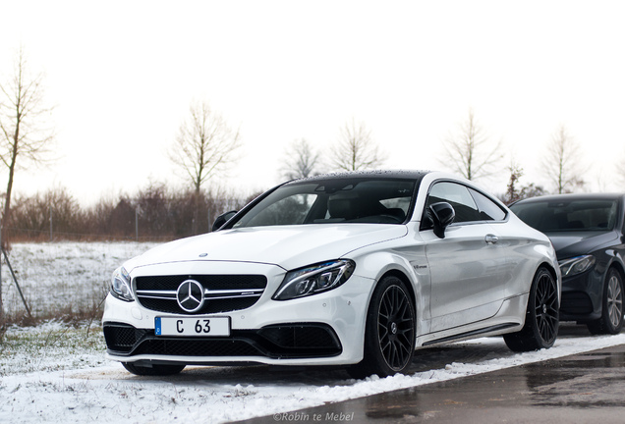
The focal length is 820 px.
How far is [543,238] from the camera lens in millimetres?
8164

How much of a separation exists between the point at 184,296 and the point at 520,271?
338 centimetres

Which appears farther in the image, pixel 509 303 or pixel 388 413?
pixel 509 303

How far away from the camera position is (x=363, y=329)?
17.3 ft

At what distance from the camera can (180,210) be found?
1644 inches

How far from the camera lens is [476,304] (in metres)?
6.74

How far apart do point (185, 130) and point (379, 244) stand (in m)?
40.1

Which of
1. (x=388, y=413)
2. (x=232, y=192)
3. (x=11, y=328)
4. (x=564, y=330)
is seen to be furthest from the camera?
(x=232, y=192)

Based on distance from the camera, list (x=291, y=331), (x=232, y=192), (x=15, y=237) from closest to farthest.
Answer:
(x=291, y=331) → (x=15, y=237) → (x=232, y=192)

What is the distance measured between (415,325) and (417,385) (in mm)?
601

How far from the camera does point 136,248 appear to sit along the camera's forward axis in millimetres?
34750

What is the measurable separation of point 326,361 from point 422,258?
1274 millimetres

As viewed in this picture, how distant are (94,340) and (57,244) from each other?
23.8m

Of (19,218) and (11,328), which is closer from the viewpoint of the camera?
(11,328)

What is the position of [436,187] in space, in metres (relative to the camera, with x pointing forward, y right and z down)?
(6.94, 1.05, -0.20)

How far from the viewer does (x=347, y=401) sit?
4676 millimetres

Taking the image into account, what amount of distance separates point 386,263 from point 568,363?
189 cm

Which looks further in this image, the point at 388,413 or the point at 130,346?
the point at 130,346

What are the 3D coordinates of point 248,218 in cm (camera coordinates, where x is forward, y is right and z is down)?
(712, -56, 6)

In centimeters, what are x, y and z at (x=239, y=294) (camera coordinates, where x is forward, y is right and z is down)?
(529, -47, 54)

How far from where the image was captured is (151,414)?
4438mm

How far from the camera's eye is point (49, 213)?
37219 millimetres

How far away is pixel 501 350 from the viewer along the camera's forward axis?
780 cm
